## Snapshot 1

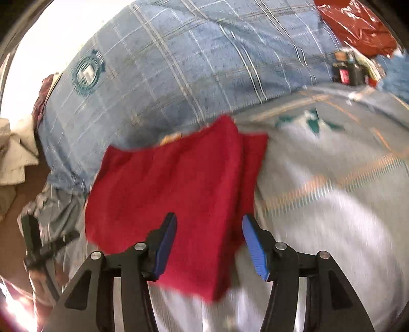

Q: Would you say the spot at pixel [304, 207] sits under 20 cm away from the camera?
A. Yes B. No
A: A
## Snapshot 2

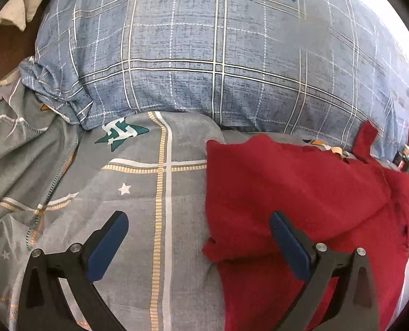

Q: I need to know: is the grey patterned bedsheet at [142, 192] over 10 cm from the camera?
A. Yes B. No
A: A
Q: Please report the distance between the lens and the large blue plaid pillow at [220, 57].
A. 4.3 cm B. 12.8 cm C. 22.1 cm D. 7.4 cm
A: C
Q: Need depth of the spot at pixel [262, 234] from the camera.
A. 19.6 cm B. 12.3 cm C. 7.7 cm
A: B
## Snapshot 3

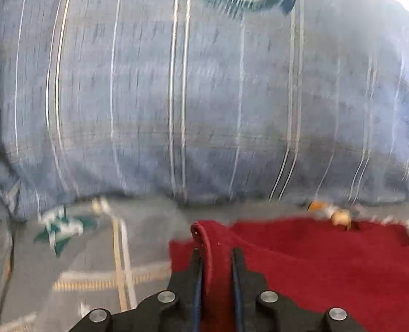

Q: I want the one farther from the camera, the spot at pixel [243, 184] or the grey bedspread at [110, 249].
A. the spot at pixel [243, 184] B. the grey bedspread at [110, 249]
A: A
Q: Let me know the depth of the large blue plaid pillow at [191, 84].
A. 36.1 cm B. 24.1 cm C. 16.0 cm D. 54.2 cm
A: B
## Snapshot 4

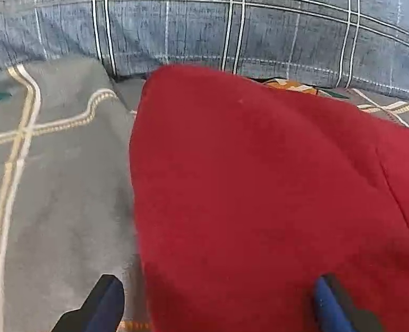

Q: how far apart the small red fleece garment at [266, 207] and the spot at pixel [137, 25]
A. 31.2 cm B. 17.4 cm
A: A
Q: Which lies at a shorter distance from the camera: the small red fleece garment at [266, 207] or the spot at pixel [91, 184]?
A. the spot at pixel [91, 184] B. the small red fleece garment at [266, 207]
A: B
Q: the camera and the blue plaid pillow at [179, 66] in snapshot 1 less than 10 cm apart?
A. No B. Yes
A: A
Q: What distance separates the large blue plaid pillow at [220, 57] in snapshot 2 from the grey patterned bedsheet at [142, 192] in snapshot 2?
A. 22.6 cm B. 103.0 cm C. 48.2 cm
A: A
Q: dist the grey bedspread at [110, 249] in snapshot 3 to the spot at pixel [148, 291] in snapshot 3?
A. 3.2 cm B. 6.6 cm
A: B
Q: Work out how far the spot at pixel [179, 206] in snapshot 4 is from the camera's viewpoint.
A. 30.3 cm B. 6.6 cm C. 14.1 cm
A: C
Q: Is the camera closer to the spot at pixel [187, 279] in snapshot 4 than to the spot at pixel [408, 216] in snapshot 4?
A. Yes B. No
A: A
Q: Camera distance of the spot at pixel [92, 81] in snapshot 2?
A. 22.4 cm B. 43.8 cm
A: A
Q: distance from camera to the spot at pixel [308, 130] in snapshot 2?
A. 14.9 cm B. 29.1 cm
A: B
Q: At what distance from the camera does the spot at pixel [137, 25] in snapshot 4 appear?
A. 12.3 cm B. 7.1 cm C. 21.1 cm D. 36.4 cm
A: D
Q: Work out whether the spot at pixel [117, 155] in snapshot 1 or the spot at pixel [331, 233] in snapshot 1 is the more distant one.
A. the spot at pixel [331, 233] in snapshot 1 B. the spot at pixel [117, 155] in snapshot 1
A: B
